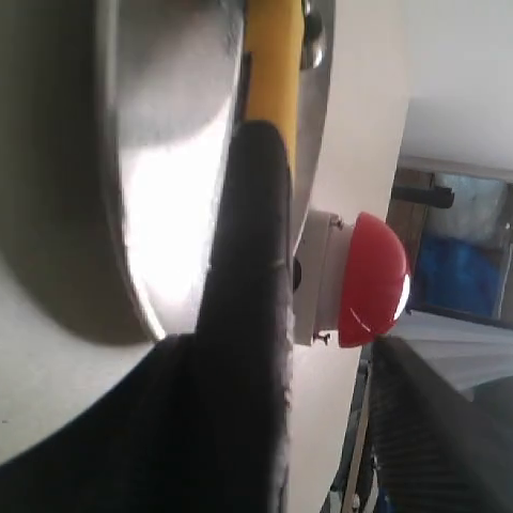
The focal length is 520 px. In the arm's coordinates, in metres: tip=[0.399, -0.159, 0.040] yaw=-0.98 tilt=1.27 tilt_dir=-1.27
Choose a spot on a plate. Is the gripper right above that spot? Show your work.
Plate: pixel (167, 160)
Going straight down, the gripper lands at: (53, 311)
Gap right in the picture: about 0.060 m
Gap up in the picture: about 0.013 m
Picture right, in the arm's axes = (cos(yaw), sin(yaw)) = (cos(-0.98), sin(-0.98)) = (0.557, -0.830)
Picture up, in the arm's axes = (-sin(yaw), cos(yaw)) = (0.830, 0.557)
Move = gap right * picture right + gap up * picture up = 0.060 * (0.557, -0.830) + 0.013 * (0.830, 0.557) = (0.044, -0.043) m
Target = tip + move = (0.399, -0.159) + (0.044, -0.043) = (0.443, -0.202) m
Length of the move = sqrt(0.044^2 + (-0.043)^2) = 0.062 m
Lined up (within 0.02 m)? 0.062 >= 0.02, so no
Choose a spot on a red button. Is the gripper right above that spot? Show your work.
Red button: pixel (374, 281)
Going straight down, the gripper lands at: (53, 311)
Gap right in the picture: about 0.168 m
Gap up in the picture: about -0.115 m (as if seen from straight overhead; perspective puts the point's pixel above the landing spot)
Picture right, in the arm's axes = (cos(yaw), sin(yaw)) = (cos(-0.98), sin(-0.98)) = (0.557, -0.830)
Picture up, in the arm's axes = (-sin(yaw), cos(yaw)) = (0.830, 0.557)
Move = gap right * picture right + gap up * picture up = 0.168 * (0.557, -0.830) + (-0.115) * (0.830, 0.557) = (-0.002, -0.203) m
Target = tip + move = (0.399, -0.159) + (-0.002, -0.203) = (0.397, -0.362) m
Length of the move = sqrt((-0.002)^2 + (-0.203)^2) = 0.203 m
Lined up (within 0.02 m)? 0.203 >= 0.02, so no
